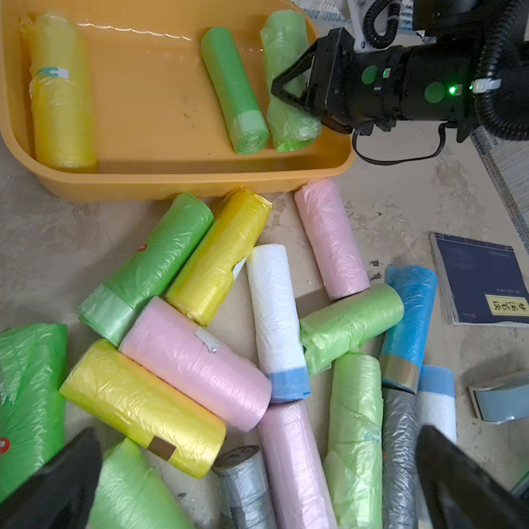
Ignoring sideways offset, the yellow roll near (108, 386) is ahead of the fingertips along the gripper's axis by 11.2 centimeters.
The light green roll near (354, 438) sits 25.0 centimeters from the gripper's fingertips.
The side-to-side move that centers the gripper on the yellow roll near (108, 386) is 11.4 centimeters left.
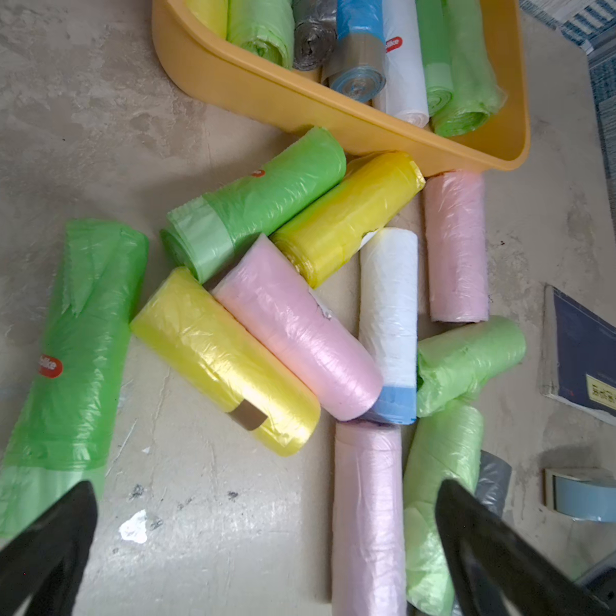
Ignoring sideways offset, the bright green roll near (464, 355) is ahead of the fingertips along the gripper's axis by 17.0 centimeters.
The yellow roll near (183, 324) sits 11.1 centimeters from the gripper's fingertips.
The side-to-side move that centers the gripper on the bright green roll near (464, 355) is 16.2 centimeters right.
